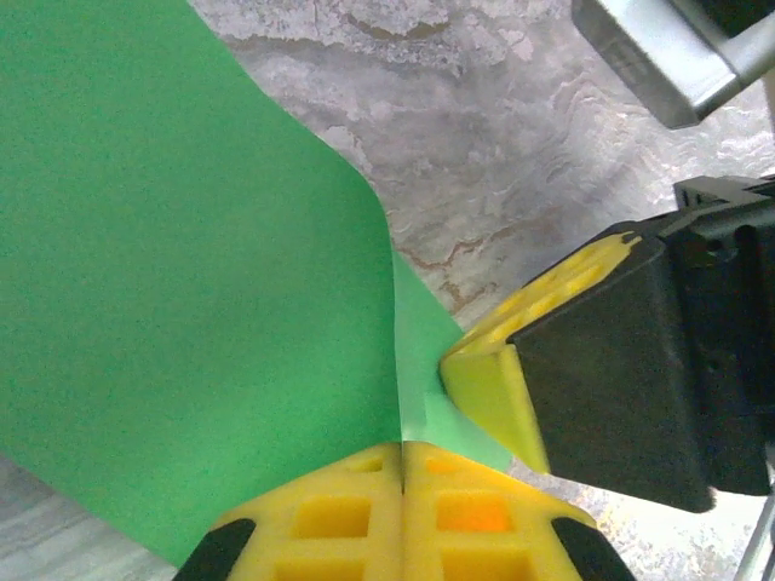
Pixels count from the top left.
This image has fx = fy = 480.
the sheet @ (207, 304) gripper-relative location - left: 5 cm, up: 2 cm and forward: 3 cm
